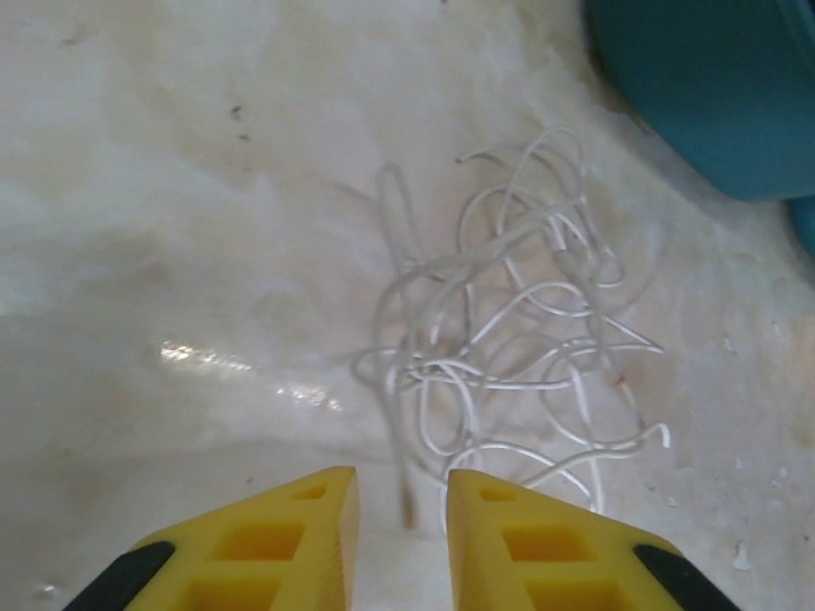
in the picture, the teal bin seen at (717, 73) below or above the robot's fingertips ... above
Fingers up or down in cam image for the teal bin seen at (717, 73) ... up
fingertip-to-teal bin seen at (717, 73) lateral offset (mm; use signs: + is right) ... +101
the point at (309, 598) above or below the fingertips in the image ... below
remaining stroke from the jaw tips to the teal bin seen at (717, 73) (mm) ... 109
